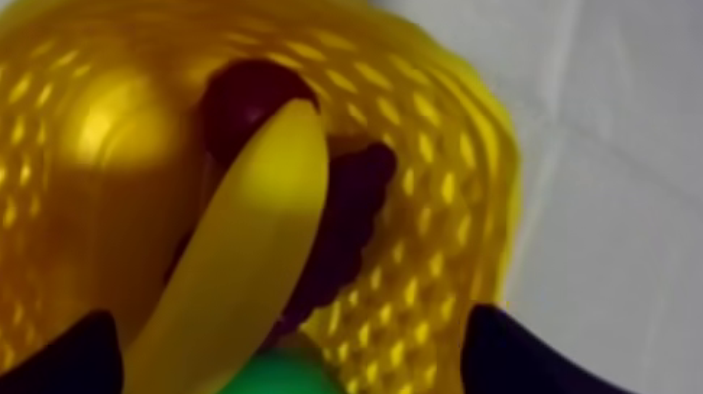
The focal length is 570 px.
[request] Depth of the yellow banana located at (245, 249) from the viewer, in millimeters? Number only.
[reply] 177
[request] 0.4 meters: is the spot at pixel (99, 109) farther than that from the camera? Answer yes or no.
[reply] no
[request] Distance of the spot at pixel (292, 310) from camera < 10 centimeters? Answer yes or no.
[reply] no
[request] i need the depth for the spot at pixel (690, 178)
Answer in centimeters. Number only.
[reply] 36.8
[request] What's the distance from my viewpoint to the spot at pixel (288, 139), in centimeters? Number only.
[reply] 18.5
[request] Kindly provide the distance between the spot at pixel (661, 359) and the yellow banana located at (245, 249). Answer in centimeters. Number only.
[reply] 37.0
